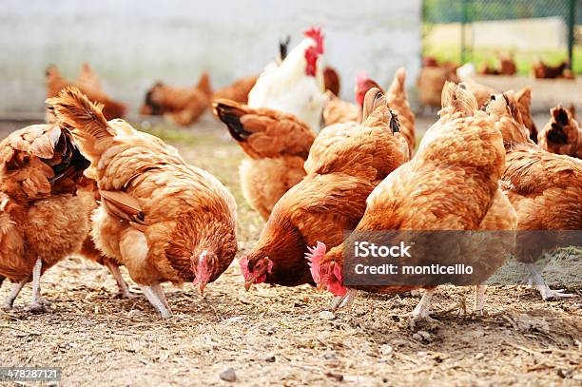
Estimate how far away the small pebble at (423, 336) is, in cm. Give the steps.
Endpoints: (412, 335), (431, 339)
Actual size ~ 10.6 cm
Size in pixels = sqrt((431 - 412)**2 + (339 - 335)**2) = 19 px
Focal length ~ 770 px
Depth = focal length * actual size / size in pixels = 770 * 10.6 / 19 = 429.6 cm
